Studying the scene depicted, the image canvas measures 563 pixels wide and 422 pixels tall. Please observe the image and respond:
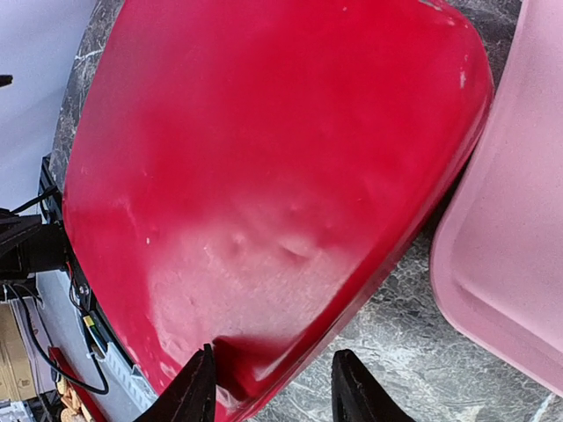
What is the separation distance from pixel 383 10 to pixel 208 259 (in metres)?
0.10

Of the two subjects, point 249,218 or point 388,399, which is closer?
point 388,399

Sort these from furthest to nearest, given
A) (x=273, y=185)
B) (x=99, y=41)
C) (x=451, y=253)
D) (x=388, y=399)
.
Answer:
(x=99, y=41) → (x=451, y=253) → (x=273, y=185) → (x=388, y=399)

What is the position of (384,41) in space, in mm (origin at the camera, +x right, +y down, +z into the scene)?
(30, -46, 70)

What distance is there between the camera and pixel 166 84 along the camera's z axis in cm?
10.9

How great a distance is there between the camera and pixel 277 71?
84mm

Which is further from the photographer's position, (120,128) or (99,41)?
(99,41)

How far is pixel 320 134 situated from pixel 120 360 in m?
0.33

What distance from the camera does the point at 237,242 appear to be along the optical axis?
9.2 cm

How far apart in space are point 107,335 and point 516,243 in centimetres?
38.0

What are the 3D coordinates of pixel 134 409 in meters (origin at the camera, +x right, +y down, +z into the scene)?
(-0.164, 0.233, 0.277)

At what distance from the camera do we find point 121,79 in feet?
0.42

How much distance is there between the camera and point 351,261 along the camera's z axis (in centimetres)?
7.6

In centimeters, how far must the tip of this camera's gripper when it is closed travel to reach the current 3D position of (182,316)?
3.8

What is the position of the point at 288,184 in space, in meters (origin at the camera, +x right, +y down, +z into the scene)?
(0.004, -0.008, 0.084)

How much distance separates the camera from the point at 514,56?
8.3cm

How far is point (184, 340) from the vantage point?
0.10m

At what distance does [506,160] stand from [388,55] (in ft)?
0.24

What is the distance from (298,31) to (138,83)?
0.262ft

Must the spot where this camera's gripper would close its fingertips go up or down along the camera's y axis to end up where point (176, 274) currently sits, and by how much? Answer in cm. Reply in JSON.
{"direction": "up", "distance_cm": 2.9}

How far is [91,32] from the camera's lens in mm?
321

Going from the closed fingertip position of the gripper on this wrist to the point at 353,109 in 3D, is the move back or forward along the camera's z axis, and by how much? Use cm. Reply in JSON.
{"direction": "back", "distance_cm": 1.9}

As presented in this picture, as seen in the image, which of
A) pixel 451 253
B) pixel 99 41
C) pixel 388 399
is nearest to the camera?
pixel 388 399

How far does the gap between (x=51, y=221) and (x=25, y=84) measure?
0.23 m

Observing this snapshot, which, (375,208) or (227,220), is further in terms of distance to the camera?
(227,220)

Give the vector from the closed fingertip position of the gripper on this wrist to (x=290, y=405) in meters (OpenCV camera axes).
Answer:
(0.011, 0.070, 0.069)

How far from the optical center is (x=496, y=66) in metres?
0.10
